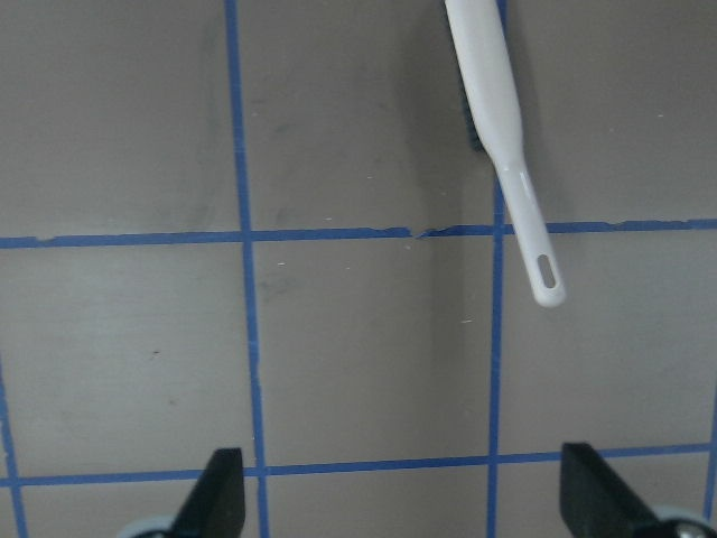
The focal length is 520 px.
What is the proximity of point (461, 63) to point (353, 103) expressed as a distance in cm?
10.1

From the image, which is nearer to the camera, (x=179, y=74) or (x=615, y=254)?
(x=179, y=74)

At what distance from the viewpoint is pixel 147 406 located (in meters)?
0.507

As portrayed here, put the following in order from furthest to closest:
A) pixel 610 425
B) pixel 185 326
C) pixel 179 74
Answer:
1. pixel 610 425
2. pixel 185 326
3. pixel 179 74

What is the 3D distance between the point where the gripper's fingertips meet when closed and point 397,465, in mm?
401

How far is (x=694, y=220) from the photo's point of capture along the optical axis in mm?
504

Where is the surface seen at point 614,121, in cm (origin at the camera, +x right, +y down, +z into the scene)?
(23.3, -13.5, 48.3)

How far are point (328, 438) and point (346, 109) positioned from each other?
0.322 meters

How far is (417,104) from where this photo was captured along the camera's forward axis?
0.471 metres

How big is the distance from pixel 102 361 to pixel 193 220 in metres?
0.165

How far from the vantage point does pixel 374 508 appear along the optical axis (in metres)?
0.540

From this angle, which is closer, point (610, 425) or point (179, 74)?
point (179, 74)

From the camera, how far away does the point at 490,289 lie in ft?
1.659

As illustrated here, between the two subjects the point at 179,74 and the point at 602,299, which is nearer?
the point at 179,74

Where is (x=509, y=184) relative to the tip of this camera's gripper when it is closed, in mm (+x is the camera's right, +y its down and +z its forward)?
(107, -127, 266)

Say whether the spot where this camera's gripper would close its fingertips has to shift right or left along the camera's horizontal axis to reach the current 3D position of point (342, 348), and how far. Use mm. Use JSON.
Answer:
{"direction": "left", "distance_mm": 33}

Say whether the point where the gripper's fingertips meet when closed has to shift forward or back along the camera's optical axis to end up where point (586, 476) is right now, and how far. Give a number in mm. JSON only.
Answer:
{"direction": "back", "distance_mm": 31}

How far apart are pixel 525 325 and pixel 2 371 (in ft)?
1.670

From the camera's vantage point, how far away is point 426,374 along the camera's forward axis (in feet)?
1.698

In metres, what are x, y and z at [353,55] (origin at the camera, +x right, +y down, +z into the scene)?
(-0.011, -0.186, 0.460)

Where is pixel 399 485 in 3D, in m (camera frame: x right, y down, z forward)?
(0.035, 0.229, 0.537)

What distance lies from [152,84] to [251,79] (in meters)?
0.086

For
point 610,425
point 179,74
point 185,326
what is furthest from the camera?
point 610,425

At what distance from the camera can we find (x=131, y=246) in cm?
47.9

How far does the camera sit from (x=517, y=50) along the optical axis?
46.6 cm

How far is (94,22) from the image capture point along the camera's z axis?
44.3 centimetres

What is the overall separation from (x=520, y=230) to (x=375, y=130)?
0.159 m
